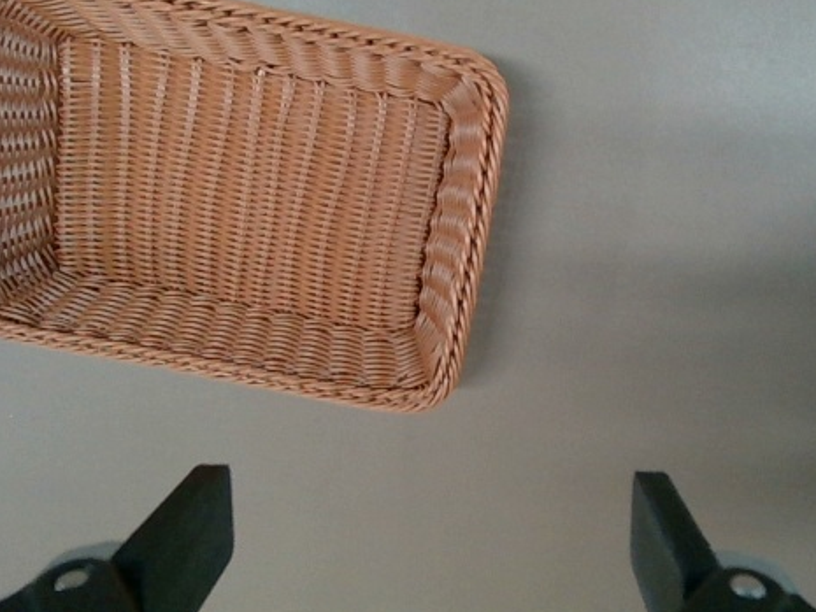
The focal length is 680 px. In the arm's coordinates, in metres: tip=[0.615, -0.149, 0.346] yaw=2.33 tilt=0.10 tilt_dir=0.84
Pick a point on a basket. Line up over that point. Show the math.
Basket: pixel (471, 246)
Where the gripper would land: (456, 262)
Error right in the image ≈ 0.010 m
Error up in the image ≈ 0.010 m
Image right, in the arm's axes = (cos(yaw), sin(yaw)) = (cos(2.33), sin(2.33)) = (-0.688, 0.725)
Image up, in the arm's axes = (-sin(yaw), cos(yaw)) = (-0.725, -0.688)
Move = error right × image right + error up × image up = 0.010 × (-0.688, 0.725) + 0.010 × (-0.725, -0.688) = (-0.014, 0.000) m
Target = tip + move = (0.615, -0.149) + (-0.014, 0.000) = (0.601, -0.149) m
Length of the move = √((-0.014)² + 0.000²) = 0.014 m
Already lined up (within 0.02 m)? 0.014 < 0.02, so yes
